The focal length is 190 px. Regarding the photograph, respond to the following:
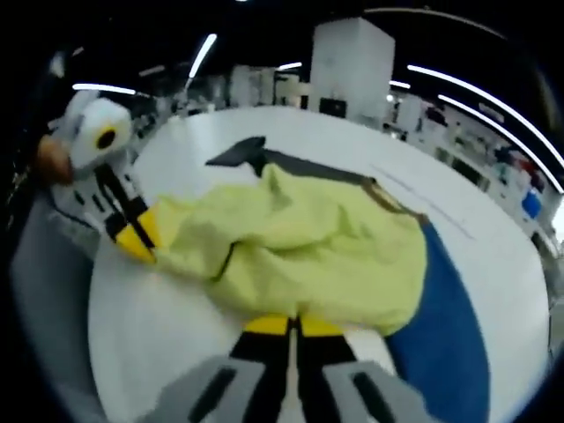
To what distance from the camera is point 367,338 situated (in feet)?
0.392

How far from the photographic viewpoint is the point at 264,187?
254 mm

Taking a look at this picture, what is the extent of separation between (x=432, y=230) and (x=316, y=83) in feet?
10.686

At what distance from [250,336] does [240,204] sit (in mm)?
156

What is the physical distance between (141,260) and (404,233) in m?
0.315

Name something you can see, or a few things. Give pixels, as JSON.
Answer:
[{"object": "white pillar", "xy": [352, 62]}]

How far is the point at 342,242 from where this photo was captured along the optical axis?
18.5 centimetres

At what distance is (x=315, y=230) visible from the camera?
178 mm

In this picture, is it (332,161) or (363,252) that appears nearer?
(363,252)

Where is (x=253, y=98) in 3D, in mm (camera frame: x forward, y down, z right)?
(4536, -3924, -1078)

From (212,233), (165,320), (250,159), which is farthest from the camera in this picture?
(250,159)

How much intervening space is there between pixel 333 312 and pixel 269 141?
0.475m

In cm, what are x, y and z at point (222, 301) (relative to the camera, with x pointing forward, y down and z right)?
(13.4, 5.9, -5.3)

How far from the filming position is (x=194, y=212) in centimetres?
19.3

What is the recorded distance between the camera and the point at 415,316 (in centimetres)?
12.6

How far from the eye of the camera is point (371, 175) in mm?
351

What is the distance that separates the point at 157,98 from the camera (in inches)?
120.80

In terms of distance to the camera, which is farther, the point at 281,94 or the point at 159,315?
the point at 281,94
